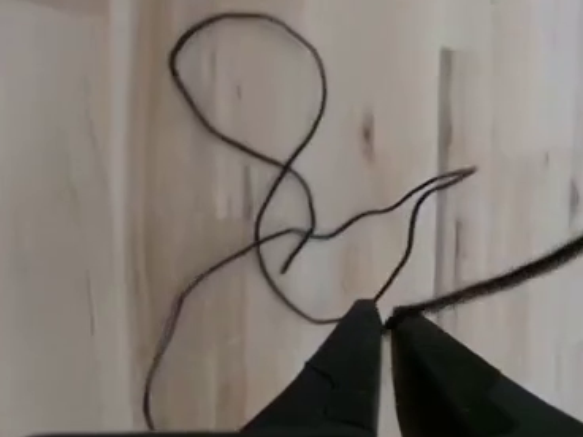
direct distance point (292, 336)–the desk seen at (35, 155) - 13.7 centimeters
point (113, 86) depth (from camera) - 21.4 centimeters
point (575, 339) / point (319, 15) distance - 29.9 centimeters
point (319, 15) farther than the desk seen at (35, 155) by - 5.2 centimeters
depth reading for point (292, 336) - 25.5 centimeters
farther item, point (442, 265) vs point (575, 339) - point (575, 339)
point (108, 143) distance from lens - 21.4 centimeters
